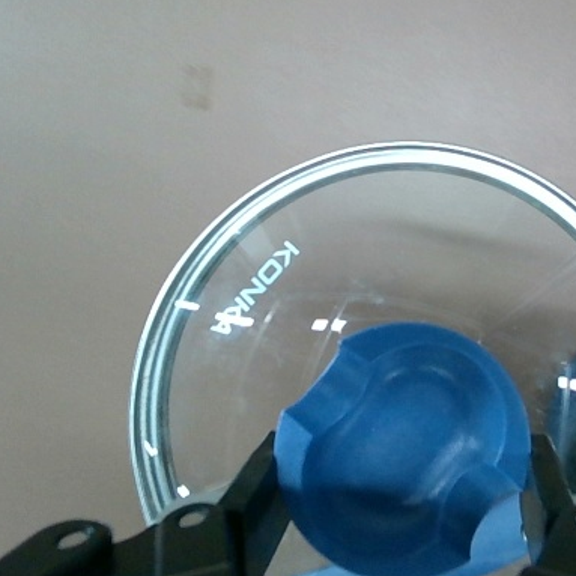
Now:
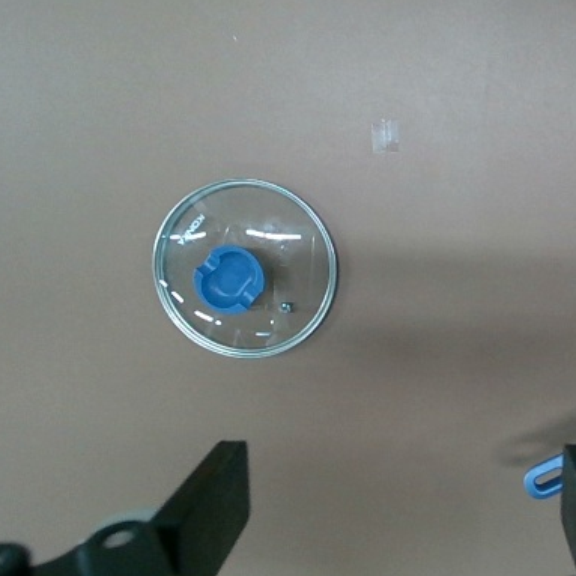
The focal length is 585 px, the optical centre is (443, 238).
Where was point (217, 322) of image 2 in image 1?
out of view
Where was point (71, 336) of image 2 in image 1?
out of view
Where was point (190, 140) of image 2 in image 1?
out of view
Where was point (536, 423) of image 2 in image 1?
hidden
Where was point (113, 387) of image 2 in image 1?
out of view
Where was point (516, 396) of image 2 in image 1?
hidden
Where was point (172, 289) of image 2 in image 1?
out of view
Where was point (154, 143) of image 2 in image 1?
out of view
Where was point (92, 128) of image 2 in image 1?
out of view
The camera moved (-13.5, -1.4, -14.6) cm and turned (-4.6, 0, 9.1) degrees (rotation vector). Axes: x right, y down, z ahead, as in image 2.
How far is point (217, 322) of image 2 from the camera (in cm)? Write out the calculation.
In image 1: out of view, so can't triangulate
Estimated depth ≈ 55.8 cm
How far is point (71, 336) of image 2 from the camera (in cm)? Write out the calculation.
In image 1: out of view, so can't triangulate
Estimated depth ≈ 55.9 cm
